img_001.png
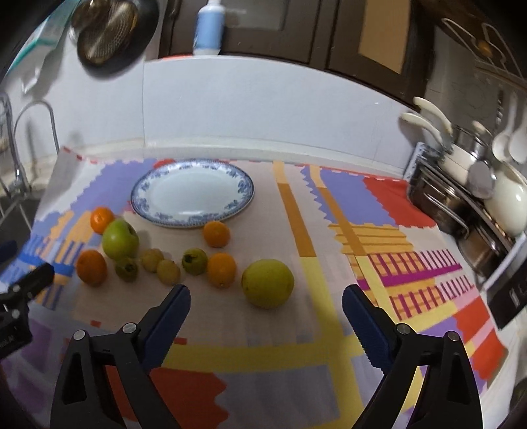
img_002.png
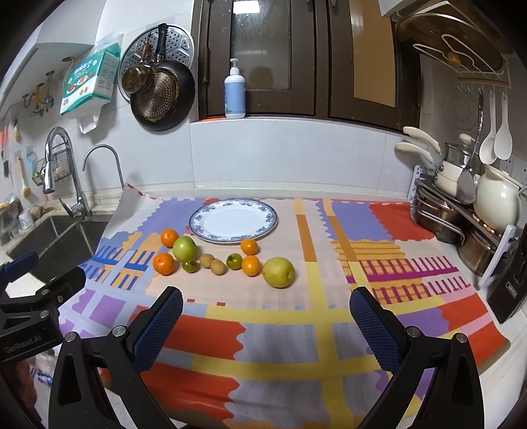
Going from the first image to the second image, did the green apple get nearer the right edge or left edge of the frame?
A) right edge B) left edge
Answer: A) right edge
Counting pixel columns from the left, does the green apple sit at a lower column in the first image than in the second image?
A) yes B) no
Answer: A) yes
